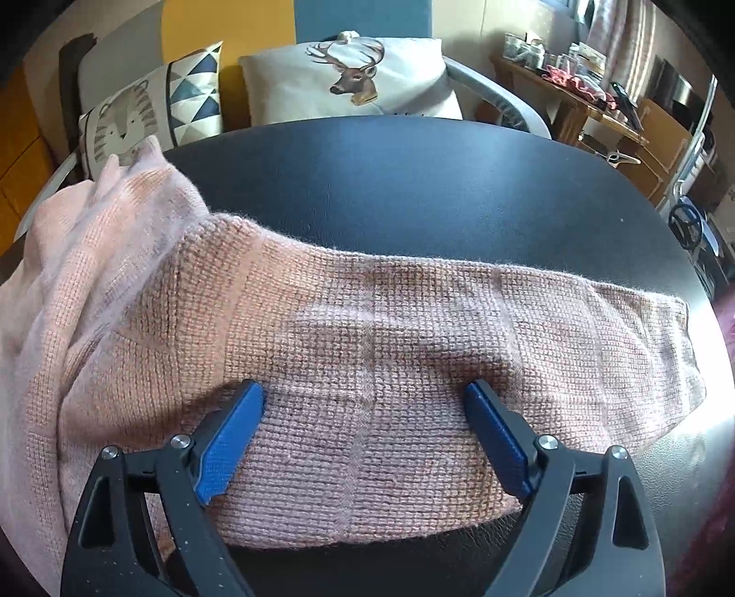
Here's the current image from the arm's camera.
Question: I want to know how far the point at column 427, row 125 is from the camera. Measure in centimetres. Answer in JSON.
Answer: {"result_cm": 23.6}

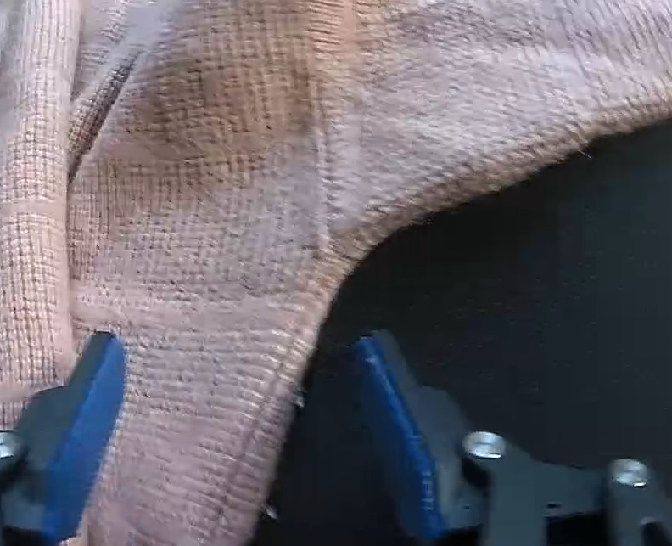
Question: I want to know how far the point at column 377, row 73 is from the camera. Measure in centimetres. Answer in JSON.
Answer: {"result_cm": 14.1}

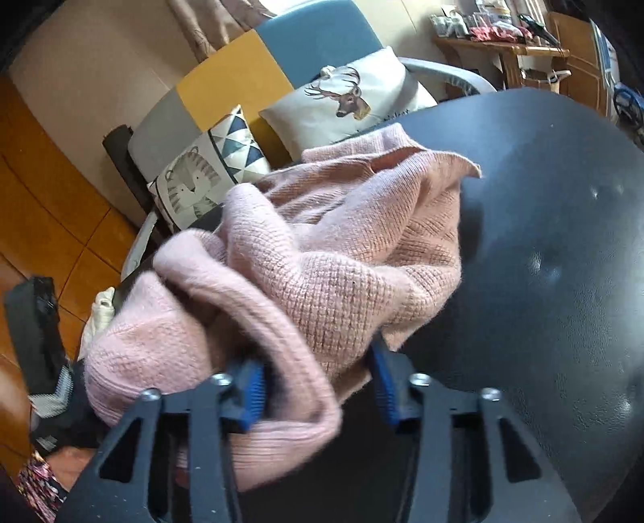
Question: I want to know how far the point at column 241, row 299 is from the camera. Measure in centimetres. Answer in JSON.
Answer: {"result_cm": 9.8}

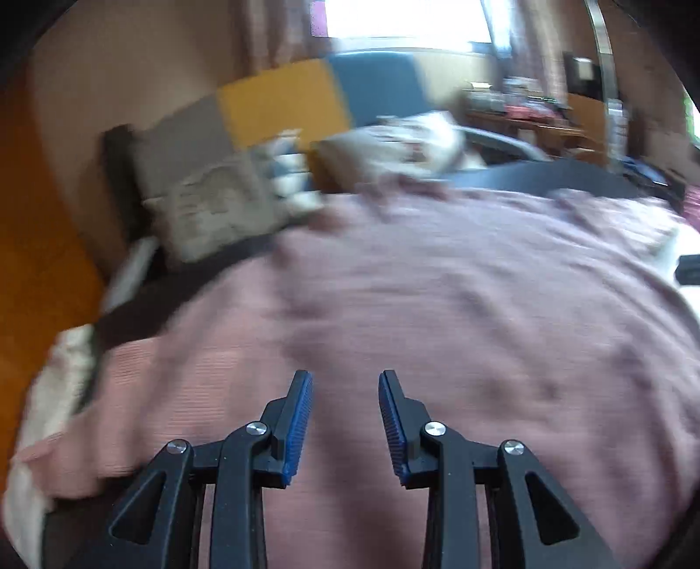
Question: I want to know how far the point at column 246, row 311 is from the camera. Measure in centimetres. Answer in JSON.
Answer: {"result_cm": 26.0}

